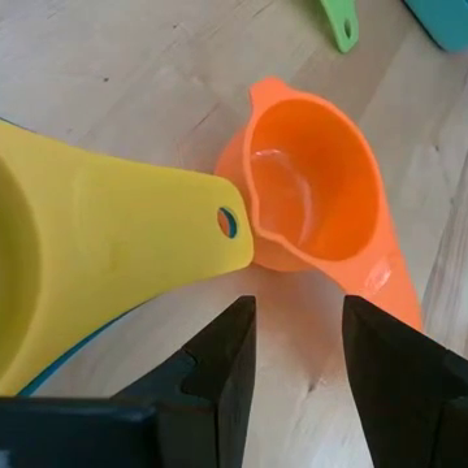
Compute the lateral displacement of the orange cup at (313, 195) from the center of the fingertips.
right by 0.6 inches
